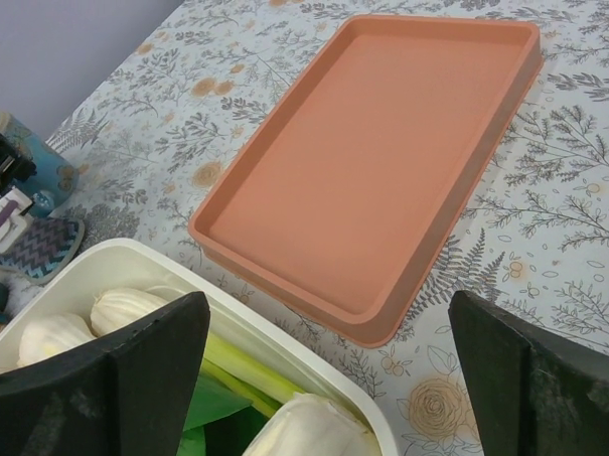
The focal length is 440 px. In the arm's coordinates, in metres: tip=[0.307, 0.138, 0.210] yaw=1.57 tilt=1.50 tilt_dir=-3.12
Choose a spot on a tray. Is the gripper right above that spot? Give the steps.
Tray: at (325, 216)
Where the gripper would land: (421, 428)
Offset right in the picture ~ -0.064 m
Offset up in the picture ~ 0.187 m
Picture right, in the arm's axes = (cos(yaw), sin(yaw)) = (cos(1.57), sin(1.57)) = (0.001, 1.000)
Picture up, in the arm's axes = (-sin(yaw), cos(yaw)) = (-1.000, 0.001)
Move = offset right * picture right + offset up * picture up = -0.064 * (0.001, 1.000) + 0.187 * (-1.000, 0.001) = (-0.187, -0.064) m
Goal = tip + move = (0.307, 0.138) + (-0.187, -0.064) = (0.120, 0.074) m
Length of the move = sqrt((-0.187)**2 + (-0.064)**2) = 0.198 m
Lined up (within 0.02 m)? 0.198 >= 0.02, so no
